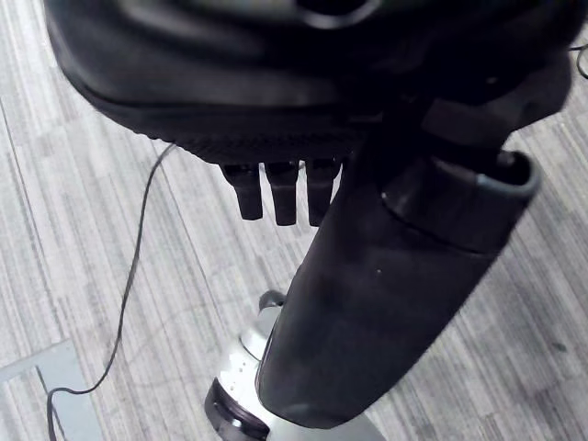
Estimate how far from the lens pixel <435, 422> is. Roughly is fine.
It's 63 cm away.
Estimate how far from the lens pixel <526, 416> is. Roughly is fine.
It's 63 cm away.
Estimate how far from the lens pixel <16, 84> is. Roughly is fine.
It's 73 cm away.
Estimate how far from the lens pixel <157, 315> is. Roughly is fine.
It's 65 cm away.
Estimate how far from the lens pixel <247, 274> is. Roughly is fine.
It's 65 cm away.
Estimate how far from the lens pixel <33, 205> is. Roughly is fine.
It's 69 cm away.
